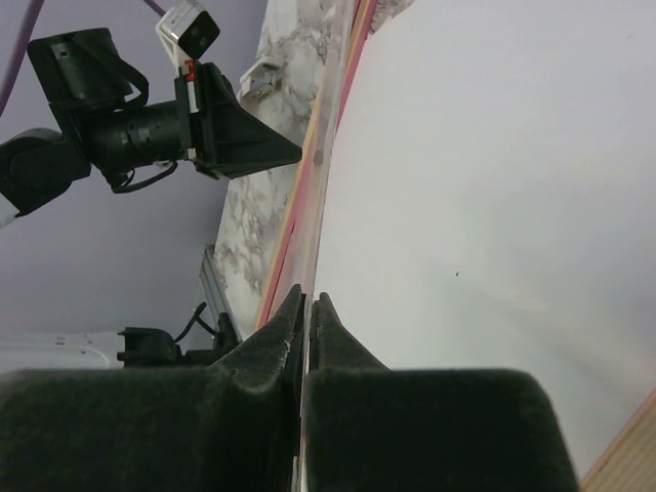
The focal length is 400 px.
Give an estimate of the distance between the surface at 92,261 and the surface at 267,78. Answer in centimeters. Approx. 46.1cm.
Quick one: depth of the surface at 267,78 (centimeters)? Approx. 49.3cm.
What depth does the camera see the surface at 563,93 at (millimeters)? Approx. 182mm.
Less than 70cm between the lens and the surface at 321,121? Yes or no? Yes.
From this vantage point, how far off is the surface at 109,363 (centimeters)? Approx. 45.7cm.
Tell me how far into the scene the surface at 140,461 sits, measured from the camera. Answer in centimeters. Approx. 3.0cm.
